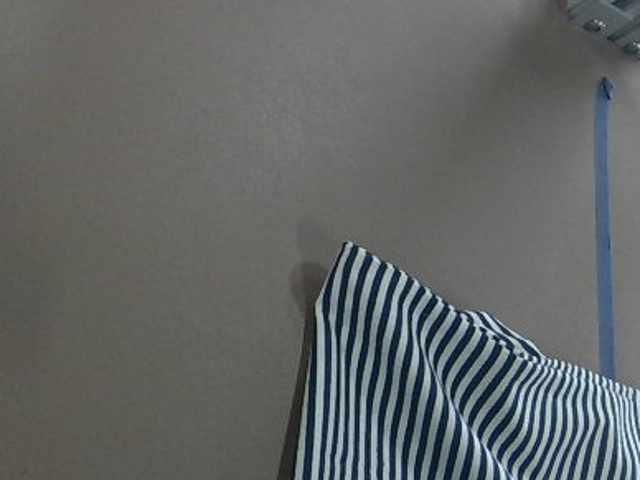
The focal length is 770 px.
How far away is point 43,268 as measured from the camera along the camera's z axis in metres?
0.265

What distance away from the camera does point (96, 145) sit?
28.9 cm

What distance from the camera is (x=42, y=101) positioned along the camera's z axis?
0.926 feet

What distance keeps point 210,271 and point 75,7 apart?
0.396 ft

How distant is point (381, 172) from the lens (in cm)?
36.1

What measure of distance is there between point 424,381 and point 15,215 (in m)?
0.176

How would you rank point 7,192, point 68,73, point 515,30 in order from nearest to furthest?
1. point 7,192
2. point 68,73
3. point 515,30

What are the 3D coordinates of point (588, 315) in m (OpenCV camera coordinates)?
(0.134, 0.038, 0.405)

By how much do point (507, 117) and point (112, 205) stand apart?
22.6 centimetres

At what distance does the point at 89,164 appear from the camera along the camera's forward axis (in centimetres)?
28.5

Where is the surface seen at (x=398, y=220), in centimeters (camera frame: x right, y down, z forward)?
(3.6, -0.9, 35.9)

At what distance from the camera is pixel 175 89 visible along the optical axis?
31.5 centimetres

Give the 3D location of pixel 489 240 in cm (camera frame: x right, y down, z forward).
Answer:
(8.2, 0.0, 38.5)

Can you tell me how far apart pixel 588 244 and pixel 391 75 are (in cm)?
13.9

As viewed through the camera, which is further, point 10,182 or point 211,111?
point 211,111

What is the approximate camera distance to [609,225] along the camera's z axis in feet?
1.424

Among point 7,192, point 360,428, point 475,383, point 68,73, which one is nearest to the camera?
point 7,192

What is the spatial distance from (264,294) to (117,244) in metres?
0.063

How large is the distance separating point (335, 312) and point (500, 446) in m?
0.097

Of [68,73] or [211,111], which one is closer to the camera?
[68,73]

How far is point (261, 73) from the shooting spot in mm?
341

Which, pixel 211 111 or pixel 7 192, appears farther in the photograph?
pixel 211 111

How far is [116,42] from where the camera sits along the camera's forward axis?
1.007 feet
